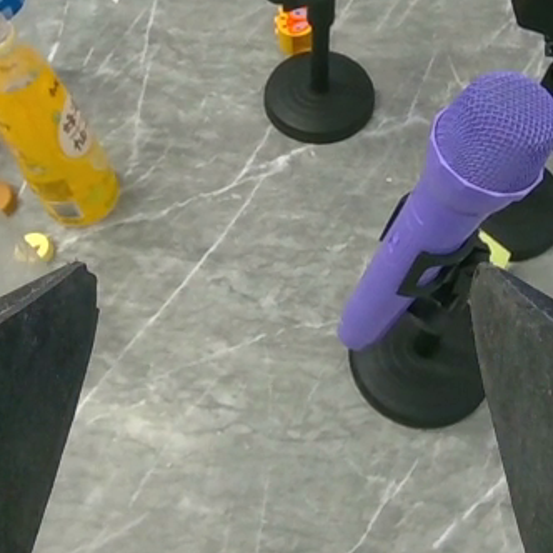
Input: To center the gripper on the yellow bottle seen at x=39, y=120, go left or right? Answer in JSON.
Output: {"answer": "left"}
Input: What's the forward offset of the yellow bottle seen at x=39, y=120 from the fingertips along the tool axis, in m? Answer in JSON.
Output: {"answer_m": 0.26}
